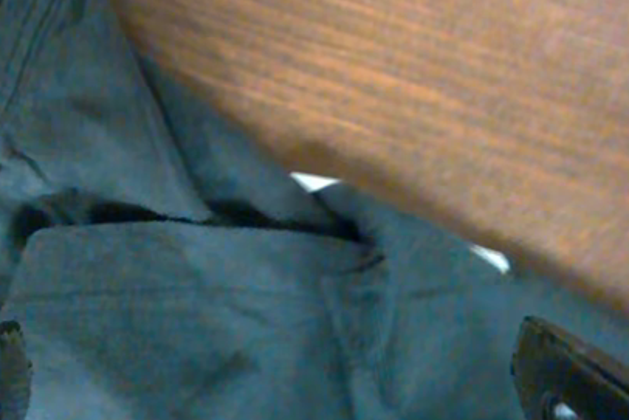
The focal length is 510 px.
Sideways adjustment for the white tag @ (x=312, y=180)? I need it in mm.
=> Right 13 mm
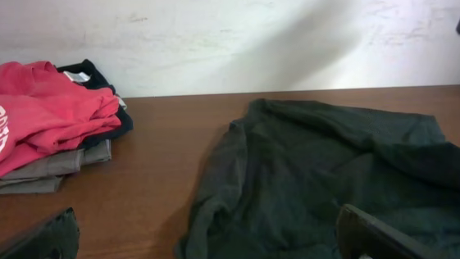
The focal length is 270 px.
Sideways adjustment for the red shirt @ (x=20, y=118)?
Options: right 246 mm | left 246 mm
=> left 246 mm
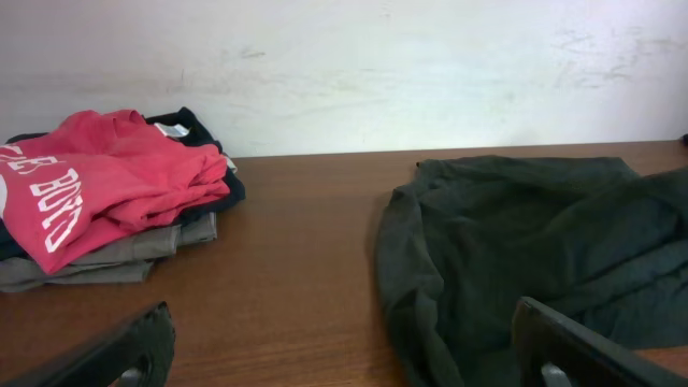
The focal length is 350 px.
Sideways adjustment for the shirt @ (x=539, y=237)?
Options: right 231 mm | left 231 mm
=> right 231 mm
